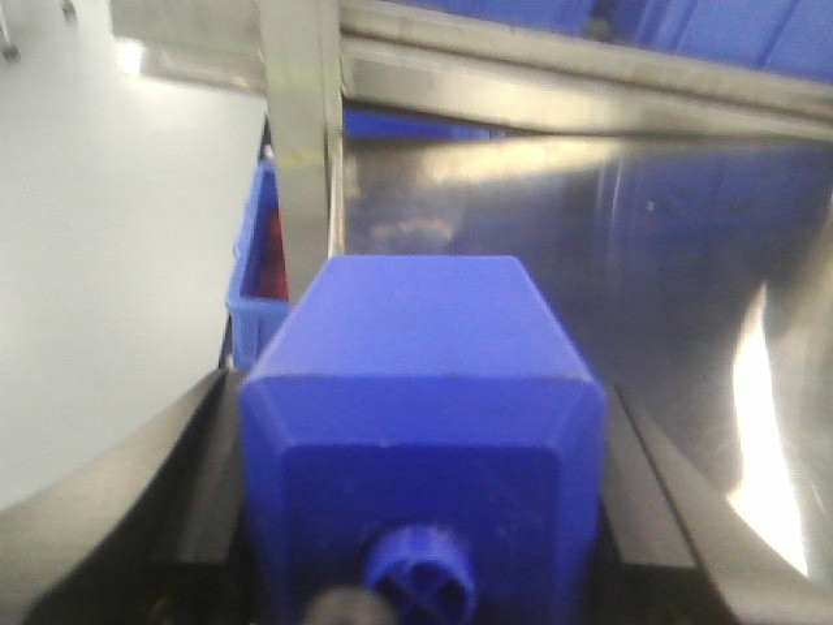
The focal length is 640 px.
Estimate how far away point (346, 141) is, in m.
0.565
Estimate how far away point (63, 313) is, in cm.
137.5
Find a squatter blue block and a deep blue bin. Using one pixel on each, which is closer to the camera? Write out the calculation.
Squatter blue block: pixel (423, 406), depth: about 7.3 cm
Deep blue bin: pixel (778, 35), depth: about 63.2 cm
Comparison: 7.3 < 63.2
Closer: squatter blue block
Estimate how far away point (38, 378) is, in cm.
129.3
